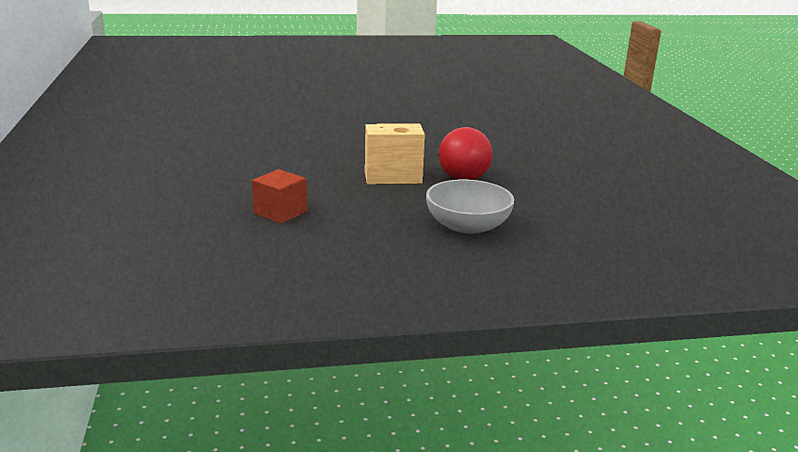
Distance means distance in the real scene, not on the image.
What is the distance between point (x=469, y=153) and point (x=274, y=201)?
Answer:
Around 24.7 centimeters
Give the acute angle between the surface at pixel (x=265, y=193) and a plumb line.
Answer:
Around 0°
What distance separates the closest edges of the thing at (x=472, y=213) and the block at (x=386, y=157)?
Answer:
Around 8.3 centimeters
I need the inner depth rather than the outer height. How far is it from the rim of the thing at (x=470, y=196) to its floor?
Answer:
Around 3.0 centimeters
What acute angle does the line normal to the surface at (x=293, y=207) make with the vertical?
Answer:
Around 90°
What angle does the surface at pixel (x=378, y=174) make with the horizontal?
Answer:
Around 90°
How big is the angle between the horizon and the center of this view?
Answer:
Around 26°
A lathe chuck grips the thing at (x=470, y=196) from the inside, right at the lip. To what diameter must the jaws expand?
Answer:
Around 8.9 centimeters
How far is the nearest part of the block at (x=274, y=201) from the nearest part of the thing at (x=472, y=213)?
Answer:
Around 13.4 centimeters
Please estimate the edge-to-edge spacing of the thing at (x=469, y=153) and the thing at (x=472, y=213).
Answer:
Around 5.9 centimeters
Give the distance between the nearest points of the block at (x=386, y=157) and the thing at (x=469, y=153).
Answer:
Around 2.1 centimeters
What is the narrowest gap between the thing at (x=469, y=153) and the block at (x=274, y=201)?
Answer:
Around 18.5 centimeters
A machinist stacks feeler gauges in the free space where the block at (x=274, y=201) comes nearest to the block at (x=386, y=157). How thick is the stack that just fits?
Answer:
Around 10.9 centimeters
